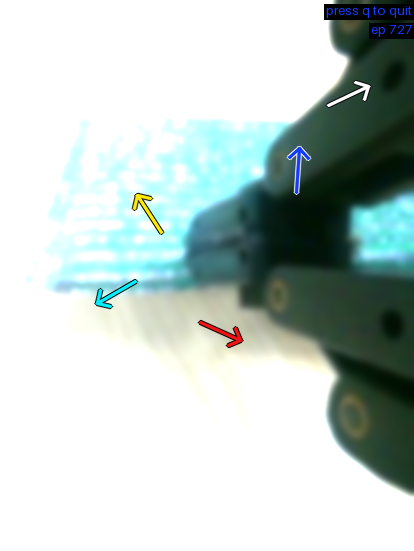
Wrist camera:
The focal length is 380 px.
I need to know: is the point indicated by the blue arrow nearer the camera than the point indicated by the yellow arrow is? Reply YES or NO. YES
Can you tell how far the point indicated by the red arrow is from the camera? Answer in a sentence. The depth is 0.149 meters.
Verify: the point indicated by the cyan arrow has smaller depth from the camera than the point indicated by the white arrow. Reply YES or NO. NO
